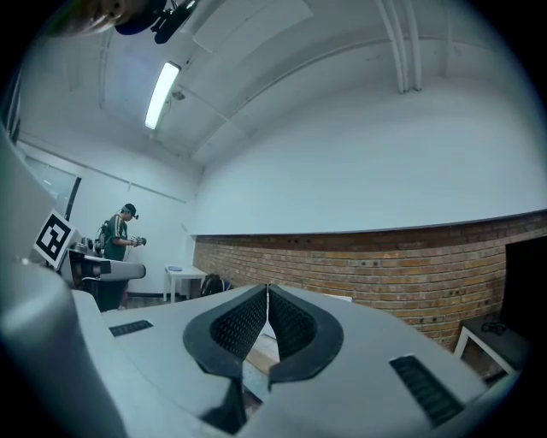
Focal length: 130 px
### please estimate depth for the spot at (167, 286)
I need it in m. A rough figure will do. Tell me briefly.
I'd estimate 1.9 m.

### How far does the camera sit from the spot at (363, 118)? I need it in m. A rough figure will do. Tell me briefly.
I'd estimate 0.9 m.

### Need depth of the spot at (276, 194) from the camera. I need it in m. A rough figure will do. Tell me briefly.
That's 1.3 m.

